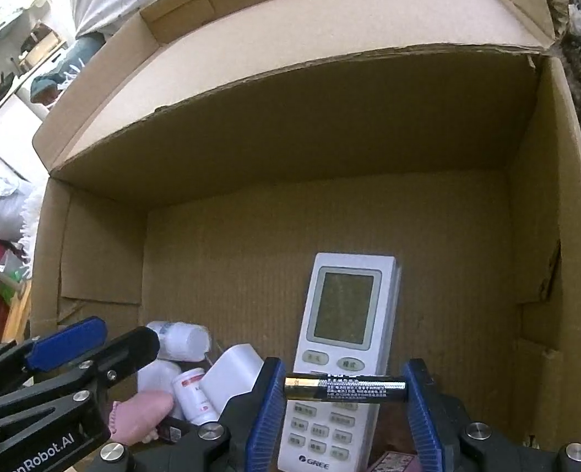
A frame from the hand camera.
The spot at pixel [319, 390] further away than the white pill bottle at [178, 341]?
No

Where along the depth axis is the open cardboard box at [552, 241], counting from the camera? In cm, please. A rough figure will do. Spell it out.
Nine centimetres

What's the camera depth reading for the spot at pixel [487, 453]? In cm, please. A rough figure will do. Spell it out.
Five centimetres

